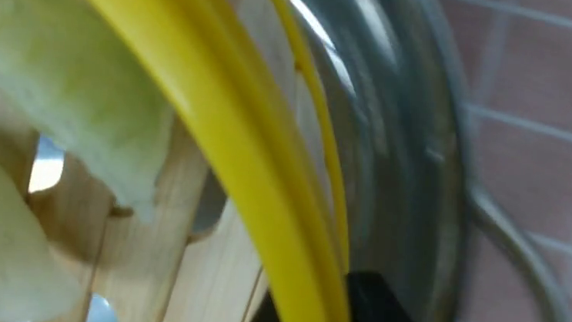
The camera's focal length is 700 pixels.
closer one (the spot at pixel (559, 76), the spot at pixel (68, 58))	The spot at pixel (68, 58)
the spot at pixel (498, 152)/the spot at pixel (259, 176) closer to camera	The spot at pixel (259, 176)
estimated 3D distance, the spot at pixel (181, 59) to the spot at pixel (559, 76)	21.3 cm
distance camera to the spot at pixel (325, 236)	8.2 cm
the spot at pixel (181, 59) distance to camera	6.7 cm
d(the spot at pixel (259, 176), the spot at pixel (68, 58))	5.0 cm
